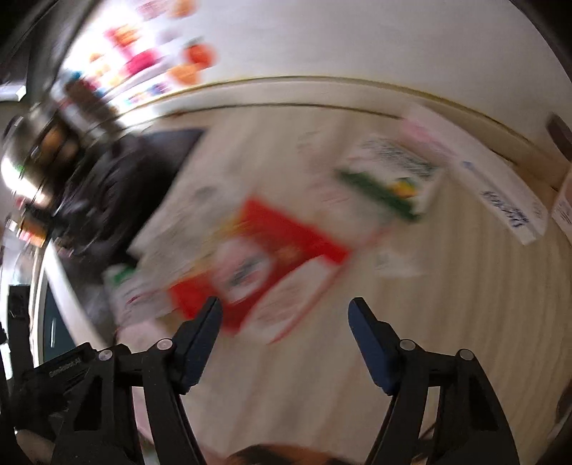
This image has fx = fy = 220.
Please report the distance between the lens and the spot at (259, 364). approximately 21 centimetres
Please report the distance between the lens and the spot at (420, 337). approximately 17 centimetres
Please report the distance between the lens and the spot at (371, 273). approximately 20 centimetres
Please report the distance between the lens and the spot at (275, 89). approximately 25 centimetres
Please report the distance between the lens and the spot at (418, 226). approximately 20 centimetres
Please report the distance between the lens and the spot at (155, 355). approximately 6 centimetres
